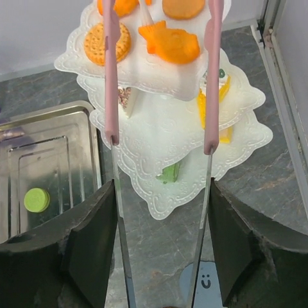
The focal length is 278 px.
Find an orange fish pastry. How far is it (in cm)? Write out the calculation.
Position in the image: (171, 42)
Edge pixels: (138, 29), (198, 56)
Size in pixels = √((198 − 138)² + (56 − 29)²) = 66 px
Real size ≈ 6.4 cm
Distance from the camera = focal length × real size / size in pixels = 278 × 6.4 / 66 = 27.0 cm
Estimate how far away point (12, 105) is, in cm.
59.4
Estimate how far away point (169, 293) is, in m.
0.44
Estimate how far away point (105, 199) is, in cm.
11.3
